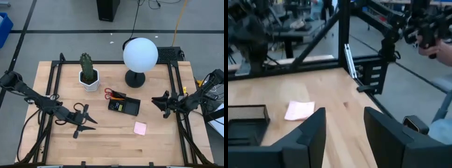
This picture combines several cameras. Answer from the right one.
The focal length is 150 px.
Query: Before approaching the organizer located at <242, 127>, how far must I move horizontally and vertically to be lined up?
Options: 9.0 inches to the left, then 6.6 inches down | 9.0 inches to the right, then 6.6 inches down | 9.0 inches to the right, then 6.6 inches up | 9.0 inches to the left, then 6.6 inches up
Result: 9.0 inches to the left, then 6.6 inches down
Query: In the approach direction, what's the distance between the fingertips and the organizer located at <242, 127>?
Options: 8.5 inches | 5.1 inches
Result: 8.5 inches
